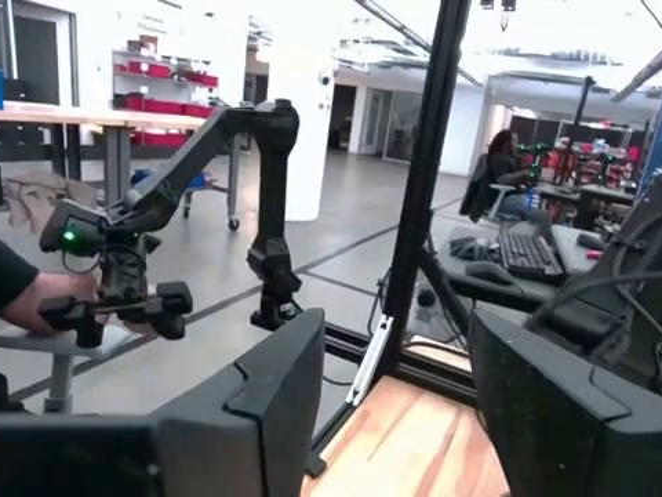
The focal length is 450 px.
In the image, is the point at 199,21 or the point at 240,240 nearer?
the point at 240,240

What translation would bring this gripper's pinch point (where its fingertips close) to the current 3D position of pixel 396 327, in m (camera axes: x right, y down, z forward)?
(0.095, 0.115, 0.644)

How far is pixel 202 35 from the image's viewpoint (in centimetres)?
538.7

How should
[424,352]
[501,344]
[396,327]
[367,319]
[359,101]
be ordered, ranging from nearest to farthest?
1. [501,344]
2. [396,327]
3. [424,352]
4. [367,319]
5. [359,101]

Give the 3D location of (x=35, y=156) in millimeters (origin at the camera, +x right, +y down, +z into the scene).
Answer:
(-2612, -812, 4094)

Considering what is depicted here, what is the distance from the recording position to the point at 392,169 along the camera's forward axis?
627.9 centimetres

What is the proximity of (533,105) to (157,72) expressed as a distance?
4.490 m

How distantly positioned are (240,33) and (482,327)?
608.7cm

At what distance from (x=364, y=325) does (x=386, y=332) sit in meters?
2.302

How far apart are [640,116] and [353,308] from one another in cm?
444.5

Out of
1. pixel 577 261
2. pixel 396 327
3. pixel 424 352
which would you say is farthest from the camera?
pixel 577 261

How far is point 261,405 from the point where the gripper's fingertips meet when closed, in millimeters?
53

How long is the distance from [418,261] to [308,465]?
34.2cm

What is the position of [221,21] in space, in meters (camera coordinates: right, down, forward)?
(-1.294, -2.695, 5.388)

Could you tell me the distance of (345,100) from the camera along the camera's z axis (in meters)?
6.113

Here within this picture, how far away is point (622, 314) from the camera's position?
420 mm

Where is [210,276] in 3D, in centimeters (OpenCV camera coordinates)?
(-92.1, 21.8, 350.3)

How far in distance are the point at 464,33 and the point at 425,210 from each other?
0.254 metres

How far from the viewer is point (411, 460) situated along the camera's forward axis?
583 millimetres

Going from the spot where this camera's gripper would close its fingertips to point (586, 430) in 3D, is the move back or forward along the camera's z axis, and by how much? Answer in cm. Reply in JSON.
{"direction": "back", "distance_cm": 5.0}

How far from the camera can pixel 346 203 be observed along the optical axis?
5.851 m

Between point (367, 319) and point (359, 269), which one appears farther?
point (359, 269)

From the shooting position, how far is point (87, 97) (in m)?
5.085

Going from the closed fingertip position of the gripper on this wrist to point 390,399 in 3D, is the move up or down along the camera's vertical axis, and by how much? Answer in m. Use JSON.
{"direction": "down", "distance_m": 0.222}

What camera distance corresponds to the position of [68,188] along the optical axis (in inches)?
123.27

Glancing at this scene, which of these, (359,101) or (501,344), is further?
(359,101)

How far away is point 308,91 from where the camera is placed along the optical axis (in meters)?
4.727
